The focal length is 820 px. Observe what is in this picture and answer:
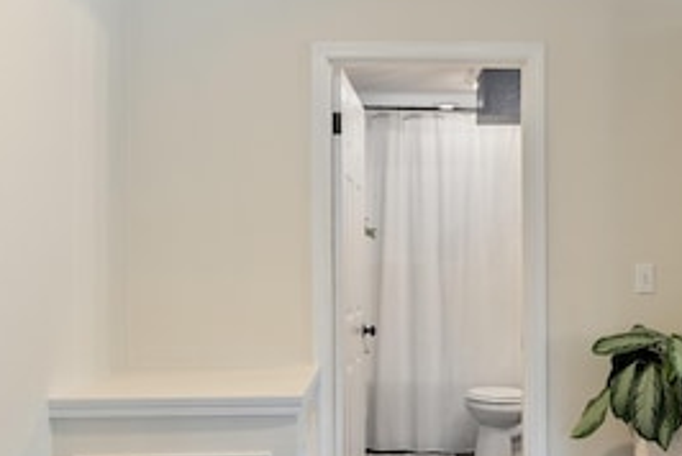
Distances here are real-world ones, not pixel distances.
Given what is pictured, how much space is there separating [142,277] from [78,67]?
2.77 feet

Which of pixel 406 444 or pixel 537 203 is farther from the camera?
pixel 406 444

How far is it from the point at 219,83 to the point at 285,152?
1.20 ft

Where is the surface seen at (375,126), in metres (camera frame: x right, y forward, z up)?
(0.23, 5.30, 0.64)

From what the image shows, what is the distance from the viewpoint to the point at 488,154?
5.27 meters

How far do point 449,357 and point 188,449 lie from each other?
315 centimetres

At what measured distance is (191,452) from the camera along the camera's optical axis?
7.68ft

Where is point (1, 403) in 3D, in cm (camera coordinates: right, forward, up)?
(-84, 204, -44)

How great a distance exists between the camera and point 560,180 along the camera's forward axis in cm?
314

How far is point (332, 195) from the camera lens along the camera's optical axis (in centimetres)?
319

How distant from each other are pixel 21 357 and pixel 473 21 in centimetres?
202

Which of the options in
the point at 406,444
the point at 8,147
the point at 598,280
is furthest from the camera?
the point at 406,444

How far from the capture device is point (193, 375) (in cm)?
292

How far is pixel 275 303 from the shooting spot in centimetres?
314

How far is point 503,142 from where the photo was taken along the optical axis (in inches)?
208

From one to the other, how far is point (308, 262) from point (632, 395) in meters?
1.26

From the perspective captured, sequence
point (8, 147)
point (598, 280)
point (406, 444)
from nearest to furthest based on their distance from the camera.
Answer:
point (8, 147) → point (598, 280) → point (406, 444)

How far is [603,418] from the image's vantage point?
9.24 ft

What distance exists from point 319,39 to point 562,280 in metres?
1.31

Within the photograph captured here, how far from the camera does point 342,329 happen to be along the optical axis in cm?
324

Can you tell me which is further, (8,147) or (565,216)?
(565,216)

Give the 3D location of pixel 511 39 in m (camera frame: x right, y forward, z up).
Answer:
(0.66, 3.16, 0.72)
